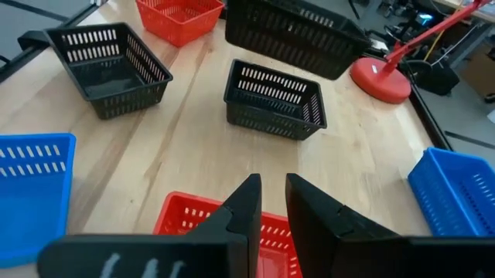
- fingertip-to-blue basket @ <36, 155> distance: 0.256 meters
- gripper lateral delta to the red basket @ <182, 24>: left 0.125 meters
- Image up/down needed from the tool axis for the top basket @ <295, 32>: up
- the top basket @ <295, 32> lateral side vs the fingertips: right
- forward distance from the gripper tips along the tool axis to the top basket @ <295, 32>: 0.187 meters
